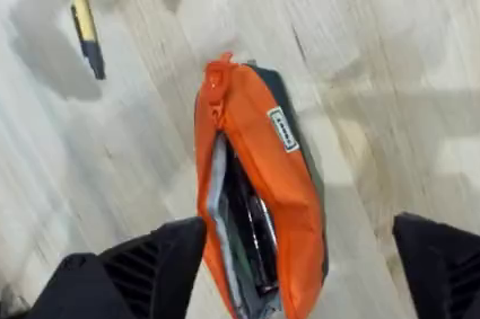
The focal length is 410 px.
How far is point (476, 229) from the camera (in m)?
0.385
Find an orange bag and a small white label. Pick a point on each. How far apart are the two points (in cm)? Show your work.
Orange bag: pixel (249, 106), depth ≈ 31.2 cm
Small white label: pixel (276, 114), depth ≈ 33.4 cm
Difference across the image ≈ 1.9 cm
Depth difference = 33.4 - 31.2 = 2.2 cm
Distance = sqrt(difference across the image^2 + depth difference^2) = sqrt(1.9^2 + 2.2^2) = 2.9 cm
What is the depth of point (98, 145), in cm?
40.1
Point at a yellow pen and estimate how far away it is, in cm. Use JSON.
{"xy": [85, 27], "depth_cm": 36.4}
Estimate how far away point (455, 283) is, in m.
0.137
